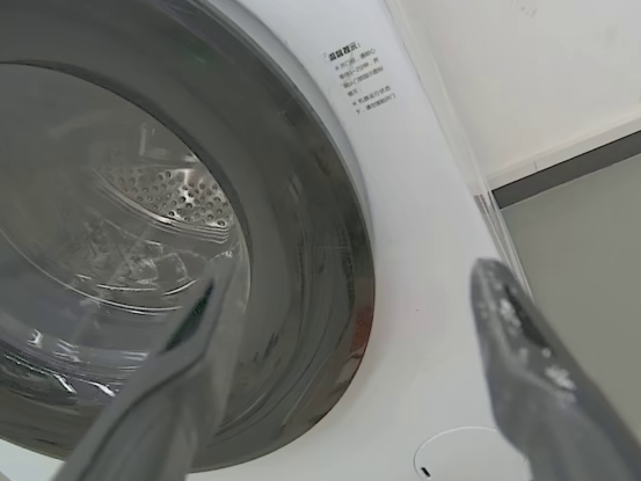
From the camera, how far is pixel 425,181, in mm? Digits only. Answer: 419
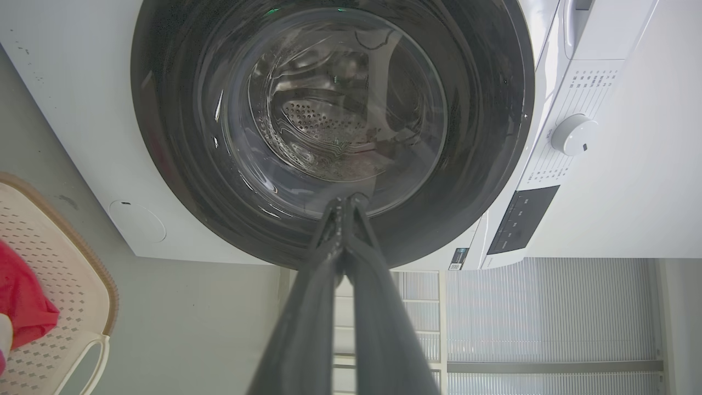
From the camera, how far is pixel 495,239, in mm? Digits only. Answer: 488
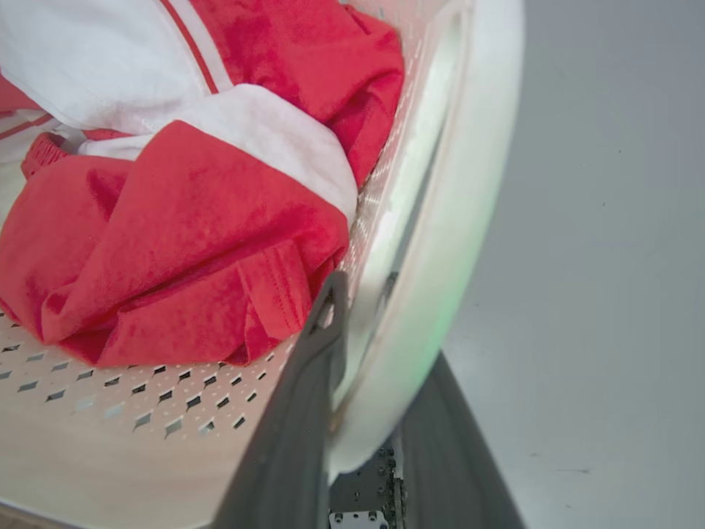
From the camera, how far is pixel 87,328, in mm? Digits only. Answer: 178
